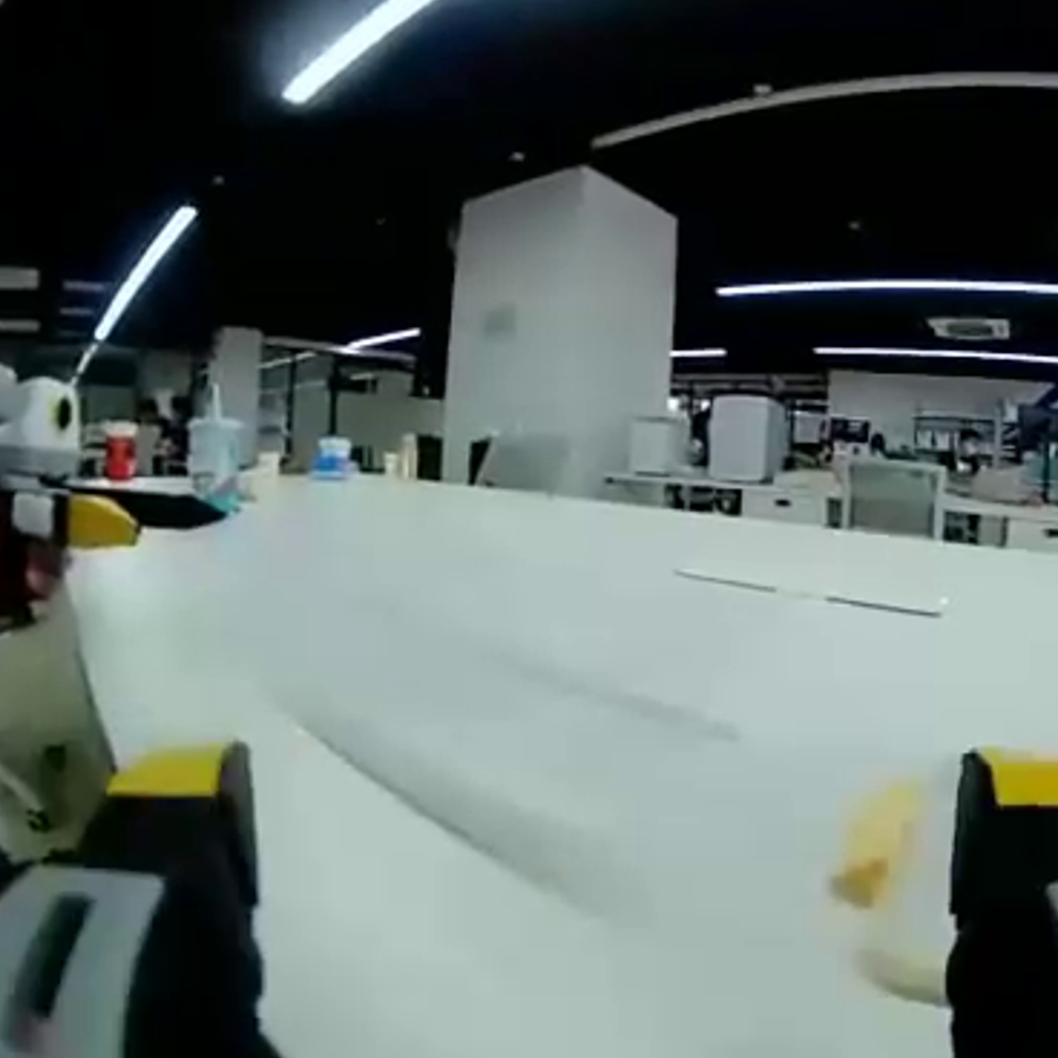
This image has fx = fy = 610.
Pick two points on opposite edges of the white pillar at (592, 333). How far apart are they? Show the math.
Real span ≈ 147.6 cm
Opposite edges: (453, 323), (671, 339)
Span in the image = √((671 - 453)² + (339 - 323)²) = 219 px
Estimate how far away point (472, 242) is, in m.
3.78
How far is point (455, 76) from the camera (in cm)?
248.0
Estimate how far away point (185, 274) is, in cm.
461.5
